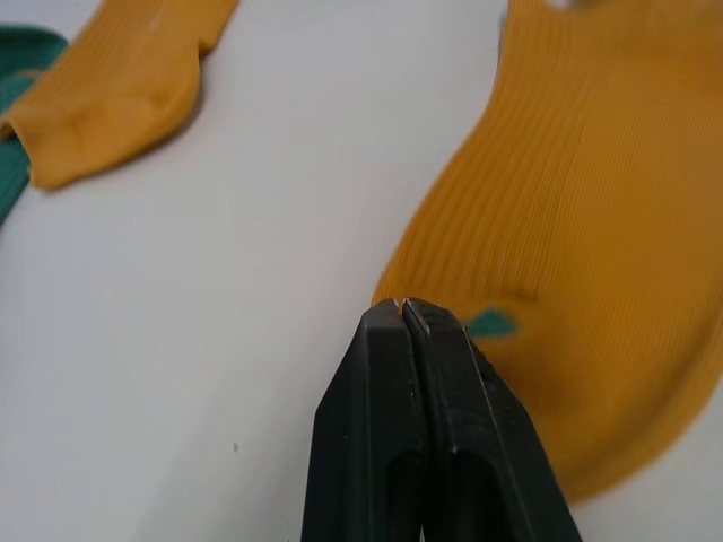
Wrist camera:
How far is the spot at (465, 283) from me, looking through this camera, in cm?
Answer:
10.9 cm
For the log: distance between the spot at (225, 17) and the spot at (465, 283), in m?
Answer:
0.208 m
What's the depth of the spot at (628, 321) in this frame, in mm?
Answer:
100 mm
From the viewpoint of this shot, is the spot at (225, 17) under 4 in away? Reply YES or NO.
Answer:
NO
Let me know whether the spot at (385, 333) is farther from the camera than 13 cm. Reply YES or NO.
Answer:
NO
